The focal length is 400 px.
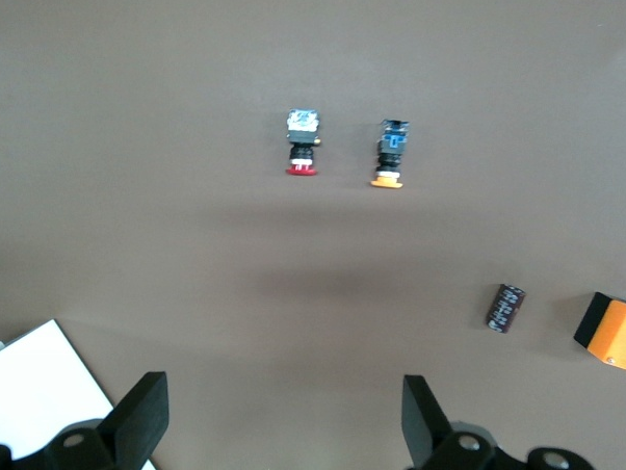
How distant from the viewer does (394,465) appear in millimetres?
620

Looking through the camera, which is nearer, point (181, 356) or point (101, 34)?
point (101, 34)

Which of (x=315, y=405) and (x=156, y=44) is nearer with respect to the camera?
(x=156, y=44)

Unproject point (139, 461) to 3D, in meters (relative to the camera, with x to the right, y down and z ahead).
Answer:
(-0.054, 0.070, 0.123)

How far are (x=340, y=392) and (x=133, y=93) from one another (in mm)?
501

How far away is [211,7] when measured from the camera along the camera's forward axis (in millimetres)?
486

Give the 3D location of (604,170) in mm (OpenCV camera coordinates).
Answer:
(379, -84, 515)

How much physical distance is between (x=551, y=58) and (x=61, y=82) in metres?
0.61

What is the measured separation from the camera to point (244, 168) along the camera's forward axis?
52.7 centimetres

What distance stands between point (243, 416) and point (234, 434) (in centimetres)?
3.5

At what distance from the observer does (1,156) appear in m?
0.53

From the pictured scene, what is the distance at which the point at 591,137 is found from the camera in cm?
50.7

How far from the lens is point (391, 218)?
53.6 cm

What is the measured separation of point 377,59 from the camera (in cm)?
49.4

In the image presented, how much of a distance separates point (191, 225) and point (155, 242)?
0.190 feet

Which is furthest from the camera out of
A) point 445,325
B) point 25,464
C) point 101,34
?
point 445,325

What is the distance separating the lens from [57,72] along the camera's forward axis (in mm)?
506

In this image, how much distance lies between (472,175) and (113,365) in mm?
576

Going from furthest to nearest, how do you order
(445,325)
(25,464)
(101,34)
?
(445,325) → (101,34) → (25,464)

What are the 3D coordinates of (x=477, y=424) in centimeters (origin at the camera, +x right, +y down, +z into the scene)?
(25.0, 28.8, 60.1)

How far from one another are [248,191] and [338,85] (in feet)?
0.58

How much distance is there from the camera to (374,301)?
0.56 meters

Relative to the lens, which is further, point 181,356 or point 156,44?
point 181,356
